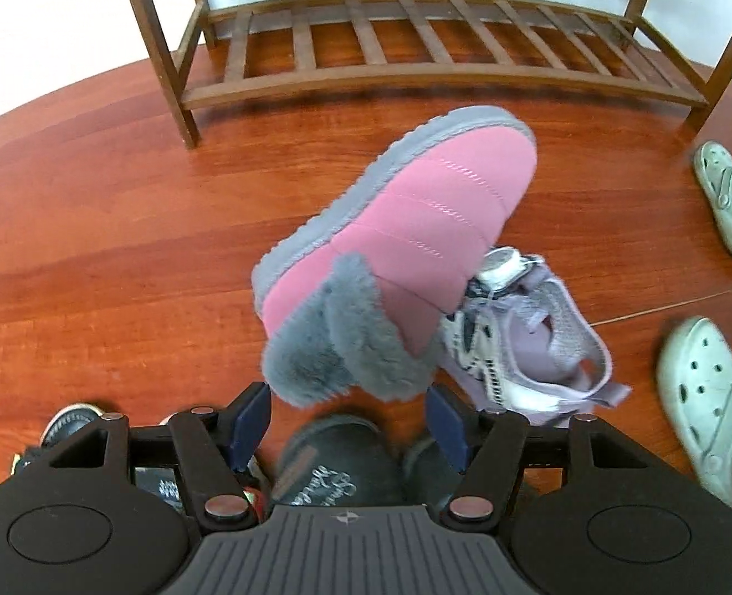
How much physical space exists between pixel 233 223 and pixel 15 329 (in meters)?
0.238

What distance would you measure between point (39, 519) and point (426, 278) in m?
0.178

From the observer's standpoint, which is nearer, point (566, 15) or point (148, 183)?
point (148, 183)

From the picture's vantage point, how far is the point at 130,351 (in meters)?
0.281

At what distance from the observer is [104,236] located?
0.329 m

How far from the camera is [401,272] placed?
19.5 centimetres

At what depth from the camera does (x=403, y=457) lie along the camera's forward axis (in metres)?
0.233

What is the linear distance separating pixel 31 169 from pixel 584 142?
662 millimetres

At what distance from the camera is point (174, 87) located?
315 mm

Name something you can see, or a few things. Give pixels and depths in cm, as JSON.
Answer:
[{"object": "pink boot", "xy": [414, 235], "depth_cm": 19.5}, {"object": "lilac sandal", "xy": [530, 335], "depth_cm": 26.0}]

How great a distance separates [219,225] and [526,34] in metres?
0.425

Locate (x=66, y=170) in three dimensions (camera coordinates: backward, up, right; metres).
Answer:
(-0.372, 0.146, -0.343)

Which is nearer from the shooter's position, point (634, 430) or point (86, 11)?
point (634, 430)

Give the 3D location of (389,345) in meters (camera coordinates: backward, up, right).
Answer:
(-0.183, -0.021, 0.011)

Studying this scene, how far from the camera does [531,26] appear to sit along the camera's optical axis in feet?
1.706

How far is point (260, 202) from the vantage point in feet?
1.130

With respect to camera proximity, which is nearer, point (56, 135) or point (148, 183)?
point (148, 183)

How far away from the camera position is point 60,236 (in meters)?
0.330
